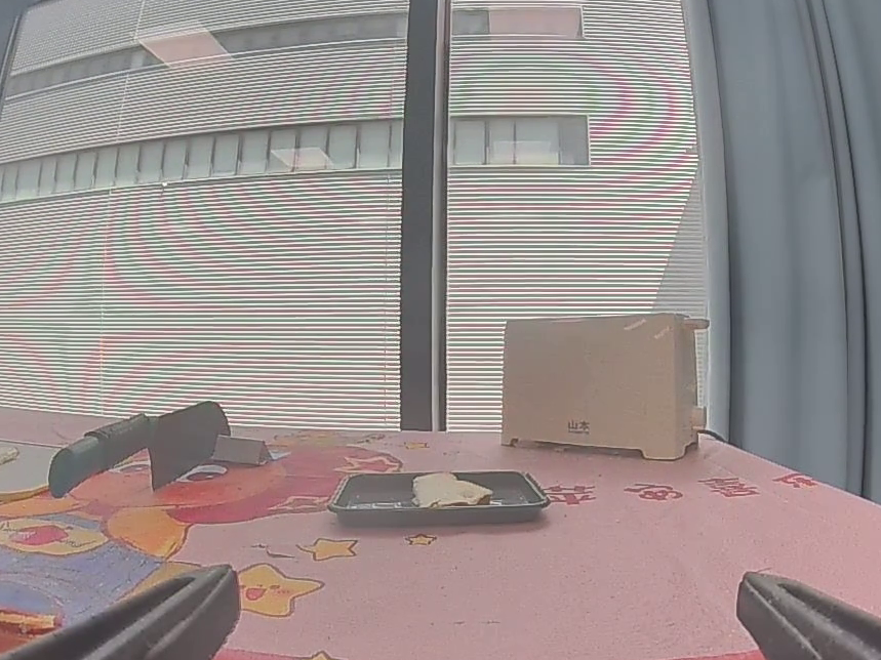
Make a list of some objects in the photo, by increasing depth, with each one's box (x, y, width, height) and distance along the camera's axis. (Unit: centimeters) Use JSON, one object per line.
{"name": "black rectangular tray", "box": [329, 469, 220, 58], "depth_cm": 38.8}
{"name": "beige toaster", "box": [503, 313, 205, 147], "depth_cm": 58.2}

